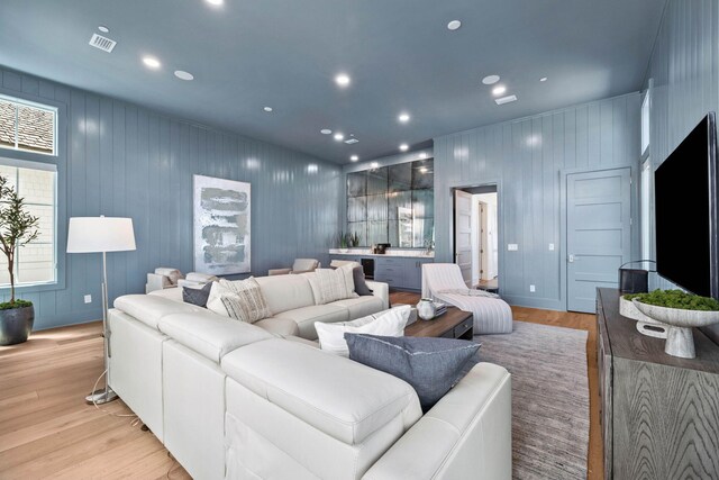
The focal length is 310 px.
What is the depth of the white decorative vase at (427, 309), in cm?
296.9
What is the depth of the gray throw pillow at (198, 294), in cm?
262.7
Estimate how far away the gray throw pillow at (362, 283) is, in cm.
405.9
